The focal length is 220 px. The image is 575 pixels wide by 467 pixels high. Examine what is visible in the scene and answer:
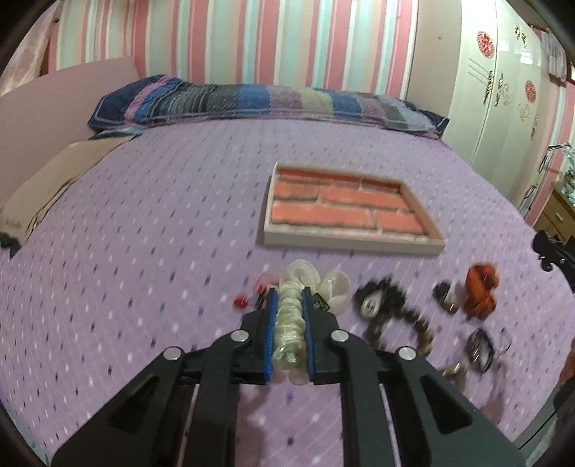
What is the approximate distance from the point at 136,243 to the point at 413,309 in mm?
432

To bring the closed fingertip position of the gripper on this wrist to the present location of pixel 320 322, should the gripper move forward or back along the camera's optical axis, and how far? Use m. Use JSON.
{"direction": "back", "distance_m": 0.041}

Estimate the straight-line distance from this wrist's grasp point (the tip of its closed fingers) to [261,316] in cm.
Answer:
3.9

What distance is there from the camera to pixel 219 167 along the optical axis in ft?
1.74

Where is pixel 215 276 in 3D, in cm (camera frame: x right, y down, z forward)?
(-9.7, 5.4, 28.4)

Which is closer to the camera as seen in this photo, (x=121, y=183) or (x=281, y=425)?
(x=281, y=425)

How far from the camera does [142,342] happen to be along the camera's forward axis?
7.62 inches

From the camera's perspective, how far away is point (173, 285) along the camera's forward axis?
0.862 ft

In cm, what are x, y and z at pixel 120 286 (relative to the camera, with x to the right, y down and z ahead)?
(-24.0, 7.2, 24.4)

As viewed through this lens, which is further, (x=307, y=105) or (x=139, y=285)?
(x=307, y=105)

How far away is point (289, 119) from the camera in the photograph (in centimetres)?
96.1

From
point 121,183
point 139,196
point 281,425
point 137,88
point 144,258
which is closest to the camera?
point 281,425

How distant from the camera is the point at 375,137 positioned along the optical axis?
2.890 ft

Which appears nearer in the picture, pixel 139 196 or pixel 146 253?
pixel 146 253

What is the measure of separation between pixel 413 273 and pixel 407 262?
0.075 ft

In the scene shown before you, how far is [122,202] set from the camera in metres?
0.40

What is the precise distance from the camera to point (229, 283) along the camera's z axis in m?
0.28

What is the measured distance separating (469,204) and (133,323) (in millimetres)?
837

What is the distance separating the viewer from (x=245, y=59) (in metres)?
1.21

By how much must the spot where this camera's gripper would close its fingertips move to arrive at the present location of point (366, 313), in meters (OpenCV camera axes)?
(0.093, 0.058, 0.110)

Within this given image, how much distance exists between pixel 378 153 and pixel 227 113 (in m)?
0.72

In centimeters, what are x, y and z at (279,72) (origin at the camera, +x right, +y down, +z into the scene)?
(-6.1, -120.5, 130.5)

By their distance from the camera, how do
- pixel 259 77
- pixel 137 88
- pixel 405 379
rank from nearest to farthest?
pixel 405 379
pixel 137 88
pixel 259 77

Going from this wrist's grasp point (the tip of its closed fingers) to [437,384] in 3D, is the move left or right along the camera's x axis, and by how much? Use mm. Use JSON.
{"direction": "right", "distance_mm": 48}

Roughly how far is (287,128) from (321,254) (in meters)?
0.69

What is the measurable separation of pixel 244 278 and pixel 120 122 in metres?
1.26

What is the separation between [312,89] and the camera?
1095 millimetres
